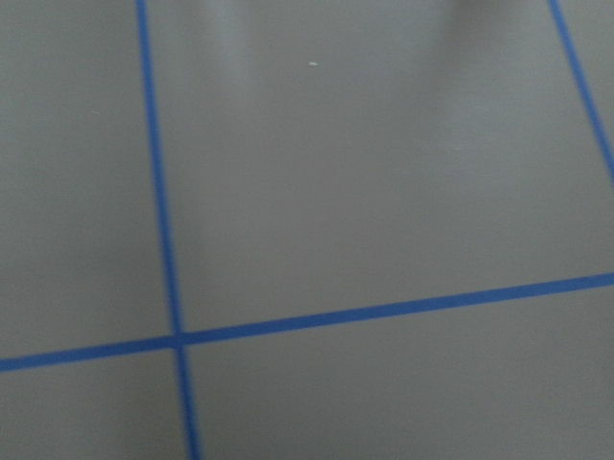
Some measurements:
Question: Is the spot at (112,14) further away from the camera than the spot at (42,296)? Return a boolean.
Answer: True

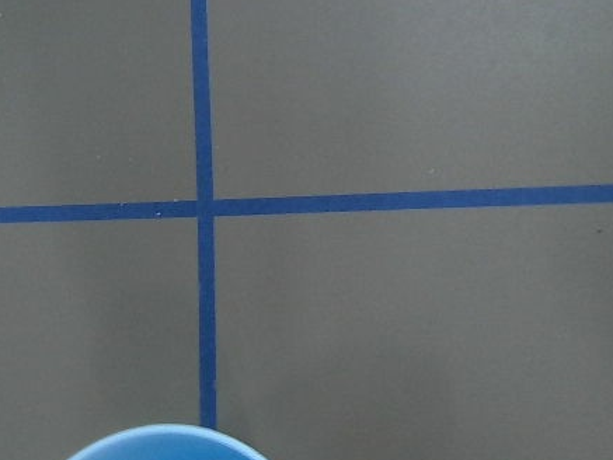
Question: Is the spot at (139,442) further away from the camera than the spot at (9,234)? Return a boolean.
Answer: False

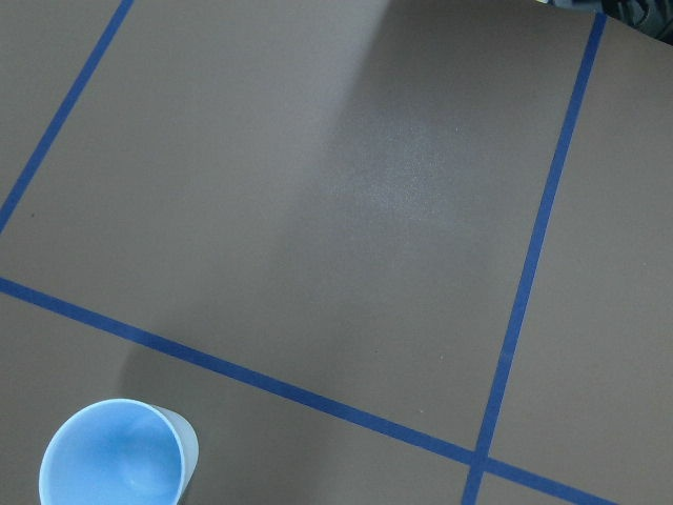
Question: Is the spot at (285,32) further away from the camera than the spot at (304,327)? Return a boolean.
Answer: True

